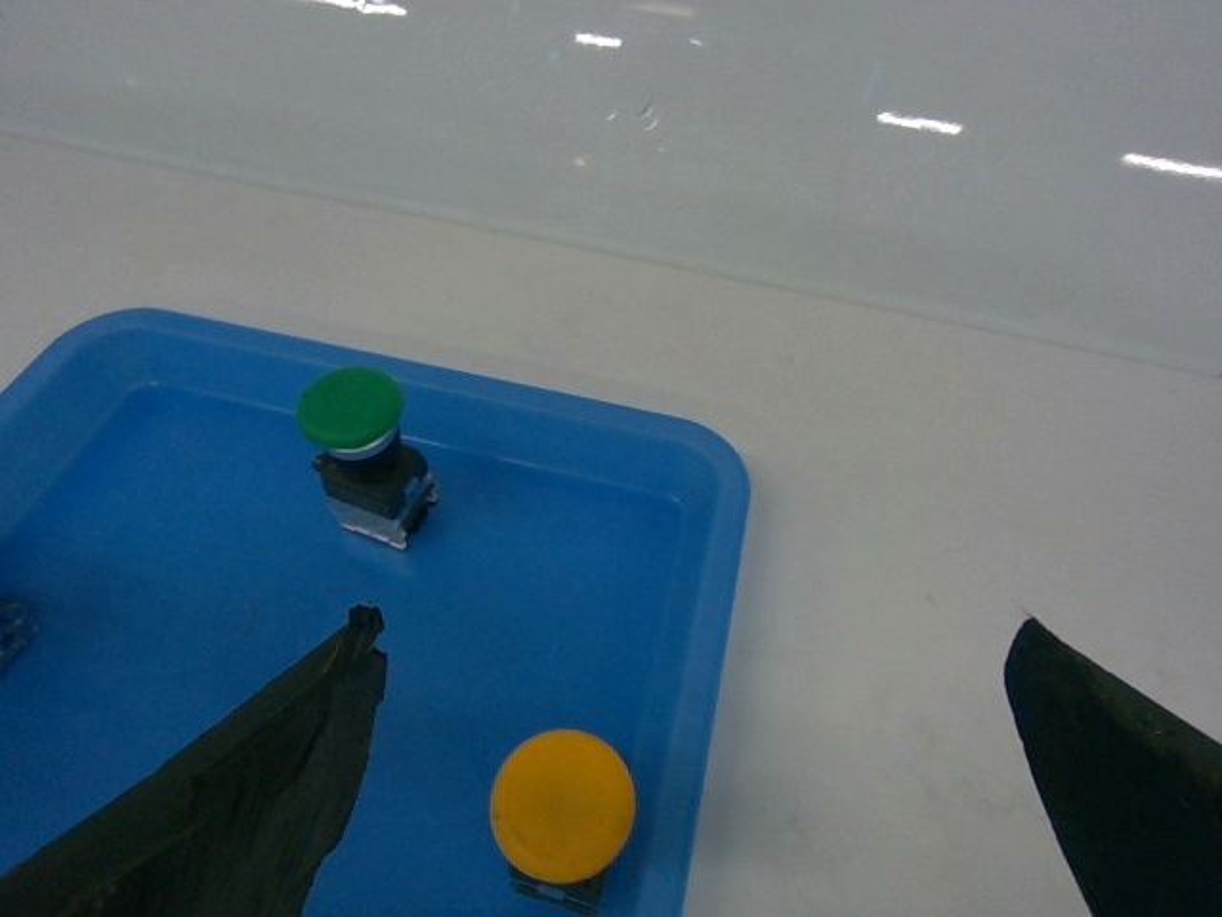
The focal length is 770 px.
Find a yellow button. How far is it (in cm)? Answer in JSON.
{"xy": [560, 803], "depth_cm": 20.2}
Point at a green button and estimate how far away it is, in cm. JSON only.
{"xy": [352, 407], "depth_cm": 27.6}
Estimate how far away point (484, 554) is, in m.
0.328
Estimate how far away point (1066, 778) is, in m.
0.089
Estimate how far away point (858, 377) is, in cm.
41.1
